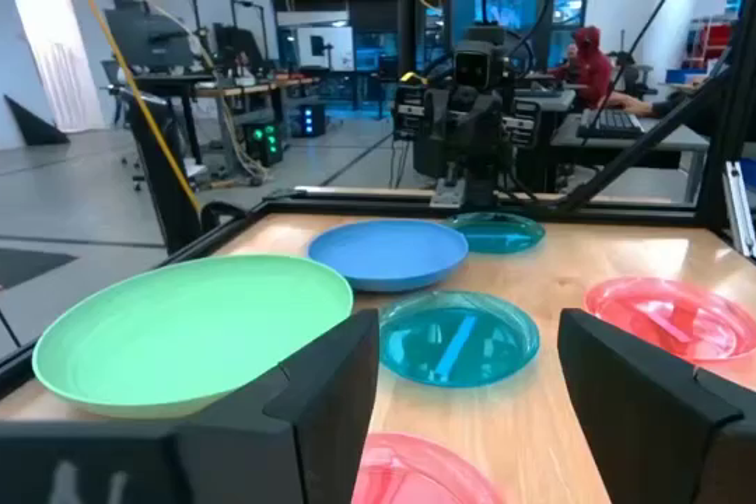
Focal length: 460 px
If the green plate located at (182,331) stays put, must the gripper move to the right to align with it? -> no
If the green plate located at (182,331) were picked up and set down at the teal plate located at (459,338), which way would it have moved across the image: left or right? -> right
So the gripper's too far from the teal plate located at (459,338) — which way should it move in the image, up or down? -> down
